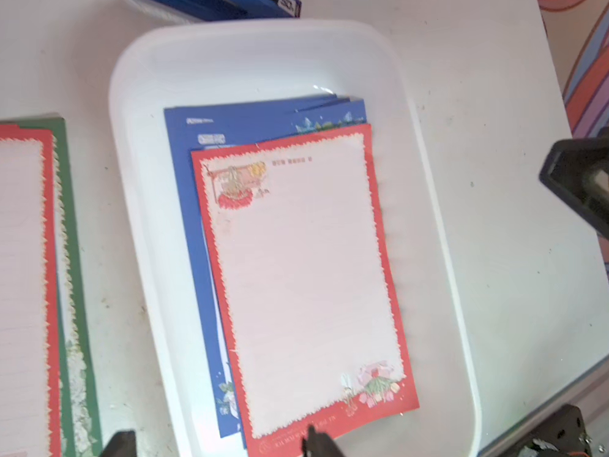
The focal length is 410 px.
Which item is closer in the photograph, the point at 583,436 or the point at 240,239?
the point at 240,239

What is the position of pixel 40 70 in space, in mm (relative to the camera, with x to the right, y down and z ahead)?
(-191, -109, 265)

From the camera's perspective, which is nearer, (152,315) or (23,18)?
(152,315)

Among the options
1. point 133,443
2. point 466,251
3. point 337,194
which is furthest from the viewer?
point 466,251

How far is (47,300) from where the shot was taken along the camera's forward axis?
25.3 cm

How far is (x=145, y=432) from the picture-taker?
0.285 meters

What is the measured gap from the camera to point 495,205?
523 mm

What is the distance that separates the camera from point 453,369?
37.4 centimetres

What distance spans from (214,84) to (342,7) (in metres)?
0.180

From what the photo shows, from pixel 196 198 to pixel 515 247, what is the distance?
38.9cm

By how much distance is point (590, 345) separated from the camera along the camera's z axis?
597 mm

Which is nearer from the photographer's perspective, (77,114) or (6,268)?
(6,268)

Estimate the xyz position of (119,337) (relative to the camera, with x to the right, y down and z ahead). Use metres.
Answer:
(-0.136, 0.075, 0.281)

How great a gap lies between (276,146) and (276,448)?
23.8 centimetres

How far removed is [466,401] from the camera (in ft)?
1.209

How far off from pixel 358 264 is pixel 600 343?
0.389 metres

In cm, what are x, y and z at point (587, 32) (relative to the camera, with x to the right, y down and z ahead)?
(36.9, -24.9, 64.5)

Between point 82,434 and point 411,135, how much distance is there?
0.339 metres

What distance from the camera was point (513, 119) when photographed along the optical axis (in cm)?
55.7

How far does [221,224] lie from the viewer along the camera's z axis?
1.086 feet

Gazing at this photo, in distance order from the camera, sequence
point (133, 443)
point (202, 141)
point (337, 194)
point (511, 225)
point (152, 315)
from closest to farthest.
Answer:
point (133, 443)
point (152, 315)
point (202, 141)
point (337, 194)
point (511, 225)

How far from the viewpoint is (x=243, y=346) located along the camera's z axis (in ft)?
1.091

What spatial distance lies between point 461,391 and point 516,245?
22.7cm
